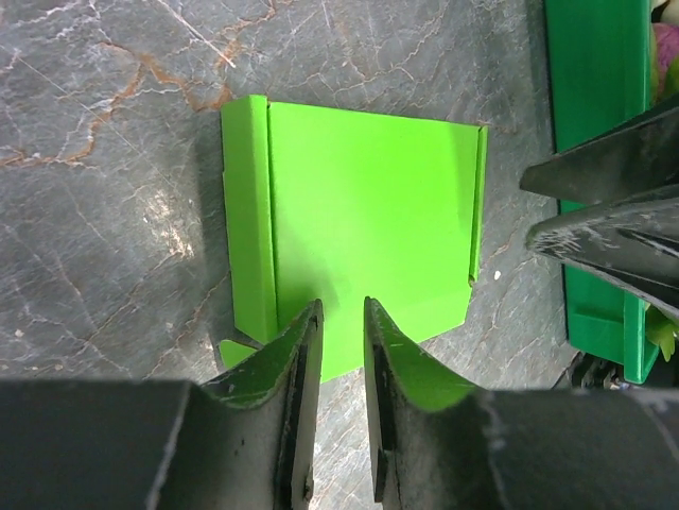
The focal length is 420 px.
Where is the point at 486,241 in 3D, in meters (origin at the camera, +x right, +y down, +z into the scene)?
(0.091, -0.009, 0.270)

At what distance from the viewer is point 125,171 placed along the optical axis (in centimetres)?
12.7

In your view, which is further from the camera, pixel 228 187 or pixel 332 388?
pixel 332 388

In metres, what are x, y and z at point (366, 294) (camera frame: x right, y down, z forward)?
(0.008, 0.016, 0.169)

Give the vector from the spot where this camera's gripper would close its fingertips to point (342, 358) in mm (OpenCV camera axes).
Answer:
(1, 21, 17)

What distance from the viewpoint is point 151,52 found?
0.128 meters

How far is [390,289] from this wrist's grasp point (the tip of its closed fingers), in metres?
0.036

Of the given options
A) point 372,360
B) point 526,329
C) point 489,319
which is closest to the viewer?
point 372,360

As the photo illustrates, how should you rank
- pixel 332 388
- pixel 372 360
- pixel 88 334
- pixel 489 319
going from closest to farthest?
1. pixel 372 360
2. pixel 88 334
3. pixel 332 388
4. pixel 489 319

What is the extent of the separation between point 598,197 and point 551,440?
0.229 metres

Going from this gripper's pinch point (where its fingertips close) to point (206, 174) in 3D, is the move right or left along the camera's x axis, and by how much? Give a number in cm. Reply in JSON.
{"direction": "left", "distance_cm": 4.6}

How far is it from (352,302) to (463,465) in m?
0.125

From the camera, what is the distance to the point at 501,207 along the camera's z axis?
0.907ft

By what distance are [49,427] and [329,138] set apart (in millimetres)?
125

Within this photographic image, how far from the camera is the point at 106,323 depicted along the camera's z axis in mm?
129

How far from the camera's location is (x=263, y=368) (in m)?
0.087

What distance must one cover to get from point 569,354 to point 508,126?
0.796 ft

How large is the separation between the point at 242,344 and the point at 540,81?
27.2cm

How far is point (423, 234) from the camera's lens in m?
0.186

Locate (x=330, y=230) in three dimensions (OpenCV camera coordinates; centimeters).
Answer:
(-0.6, -0.9, 15.0)

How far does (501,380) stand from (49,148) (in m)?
0.303

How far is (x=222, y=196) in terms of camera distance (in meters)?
0.149

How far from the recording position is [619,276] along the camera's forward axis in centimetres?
17.9

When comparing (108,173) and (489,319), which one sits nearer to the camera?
(108,173)

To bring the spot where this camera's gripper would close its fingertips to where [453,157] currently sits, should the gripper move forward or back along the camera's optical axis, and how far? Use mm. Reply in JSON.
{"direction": "forward", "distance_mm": 42}

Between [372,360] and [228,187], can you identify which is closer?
[372,360]

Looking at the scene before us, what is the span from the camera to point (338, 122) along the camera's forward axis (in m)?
0.145
